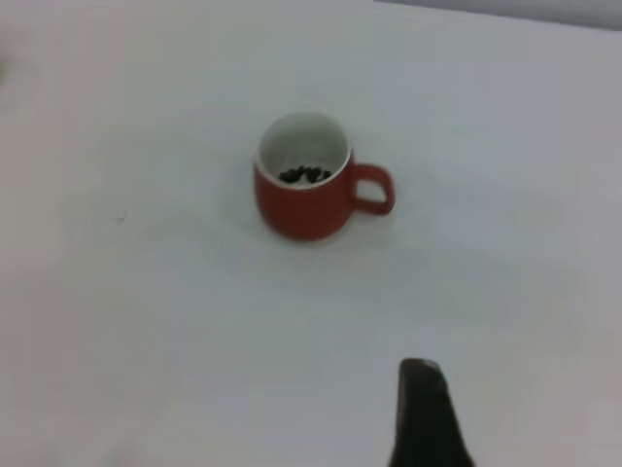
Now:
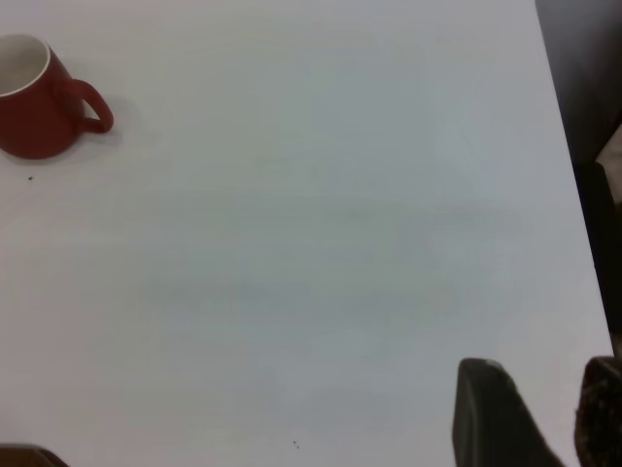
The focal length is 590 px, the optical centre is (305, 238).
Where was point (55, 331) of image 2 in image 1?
[121, 390]
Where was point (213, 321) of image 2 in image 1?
[279, 409]
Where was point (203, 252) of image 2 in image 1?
[279, 328]
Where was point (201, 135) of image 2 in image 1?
hidden
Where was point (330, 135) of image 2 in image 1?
[432, 215]
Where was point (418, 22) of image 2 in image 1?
[548, 95]
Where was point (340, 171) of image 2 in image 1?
[437, 259]
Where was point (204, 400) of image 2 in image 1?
out of view
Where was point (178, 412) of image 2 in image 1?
out of view
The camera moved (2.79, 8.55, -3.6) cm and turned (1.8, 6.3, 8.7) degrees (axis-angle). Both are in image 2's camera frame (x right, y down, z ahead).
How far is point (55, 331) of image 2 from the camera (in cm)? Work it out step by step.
Match in image 1: (121, 390)
Lens distortion: small
With the camera's turn undone = (121, 390) rotated by (-1.8, -6.3, -8.7) degrees = (73, 449)
Parallax in y = 449 - 331 = 118 px
Pixels from centre = 449 - 238 = 211 px
Depth = (focal length · move down - pixels from centre · move ahead) / parallax = (590 · 8.55 - 211 · (-3.6)) / 118 = (5044.5 - (-759.6)) / 118 = 5804.1 / 118 = 49.2 cm
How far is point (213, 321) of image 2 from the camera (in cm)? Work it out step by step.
Match in image 1: (279, 409)
Lens distortion: small
With the camera's turn undone = (279, 409) rotated by (-1.8, -6.3, -8.7) degrees = (241, 438)
Parallax in y = 438 - 321 = 117 px
Pixels from centre = 438 - 238 = 200 px
Depth = (focal length · move down - pixels from centre · move ahead) / parallax = (590 · 8.55 - 200 · (-3.6)) / 117 = (5044.5 - (-720)) / 117 = 5764.5 / 117 = 49.3 cm
